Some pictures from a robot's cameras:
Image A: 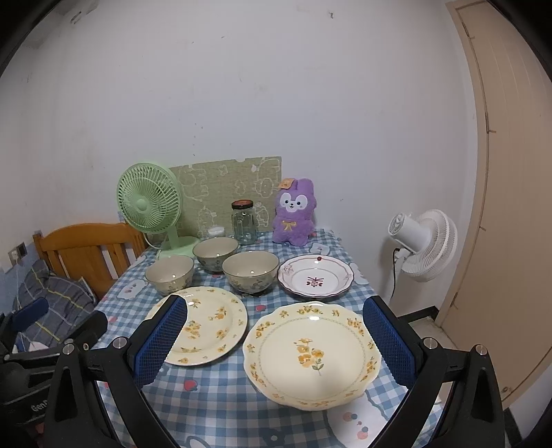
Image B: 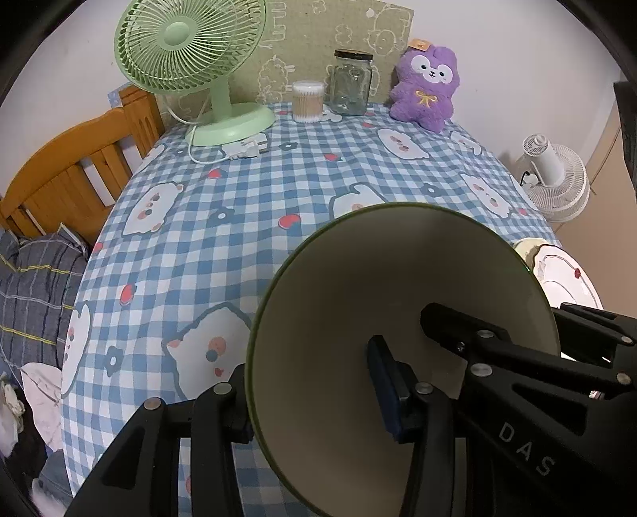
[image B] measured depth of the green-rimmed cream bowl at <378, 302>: 11.6 cm
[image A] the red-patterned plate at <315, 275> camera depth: 51.6 cm
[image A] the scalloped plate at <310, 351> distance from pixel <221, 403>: 16.6 cm
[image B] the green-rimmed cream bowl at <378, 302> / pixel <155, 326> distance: 18.2 cm
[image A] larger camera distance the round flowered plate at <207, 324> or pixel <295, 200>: pixel <295, 200>
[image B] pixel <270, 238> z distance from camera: 22.6 cm
